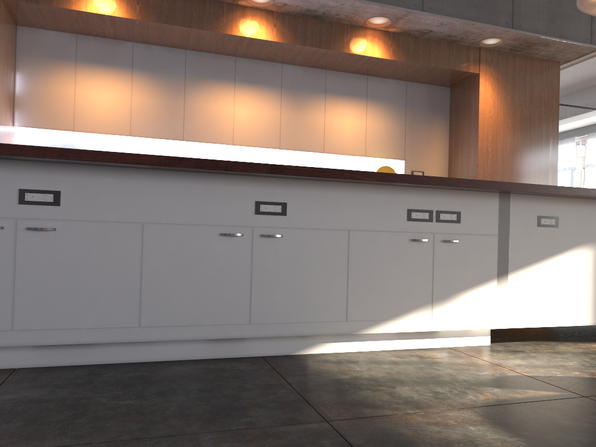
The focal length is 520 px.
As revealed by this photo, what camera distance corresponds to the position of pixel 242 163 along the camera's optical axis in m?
2.43

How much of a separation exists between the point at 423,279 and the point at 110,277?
1622 mm

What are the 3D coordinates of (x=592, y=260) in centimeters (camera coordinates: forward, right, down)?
(328, 174, 16)

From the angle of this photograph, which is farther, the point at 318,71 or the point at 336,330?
the point at 318,71

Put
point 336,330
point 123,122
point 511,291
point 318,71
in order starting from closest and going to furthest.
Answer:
point 336,330 → point 511,291 → point 123,122 → point 318,71

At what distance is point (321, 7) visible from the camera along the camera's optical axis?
4.68m

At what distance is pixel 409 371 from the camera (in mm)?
2411

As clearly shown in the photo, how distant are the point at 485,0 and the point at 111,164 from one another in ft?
13.6

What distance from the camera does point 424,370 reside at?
2.43 metres

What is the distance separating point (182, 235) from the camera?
8.04ft

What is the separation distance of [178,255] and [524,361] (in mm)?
1840

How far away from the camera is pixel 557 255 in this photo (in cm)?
319

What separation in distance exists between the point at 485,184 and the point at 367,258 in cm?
79

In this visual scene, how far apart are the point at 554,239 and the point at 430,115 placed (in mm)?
3099

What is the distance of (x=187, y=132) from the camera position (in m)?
5.04

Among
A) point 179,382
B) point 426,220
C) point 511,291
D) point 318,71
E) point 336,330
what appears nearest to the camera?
point 179,382

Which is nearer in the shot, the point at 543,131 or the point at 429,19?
the point at 429,19

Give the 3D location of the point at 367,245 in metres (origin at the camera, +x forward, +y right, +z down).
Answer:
(2.76, 0.26, 0.06)

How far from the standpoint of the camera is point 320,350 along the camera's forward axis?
2.74 meters

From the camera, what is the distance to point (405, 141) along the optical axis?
5.83m

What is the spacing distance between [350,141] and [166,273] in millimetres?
3563

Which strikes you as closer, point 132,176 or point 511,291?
point 132,176

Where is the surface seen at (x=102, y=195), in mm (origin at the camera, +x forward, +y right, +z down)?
(2335, -987, -179)
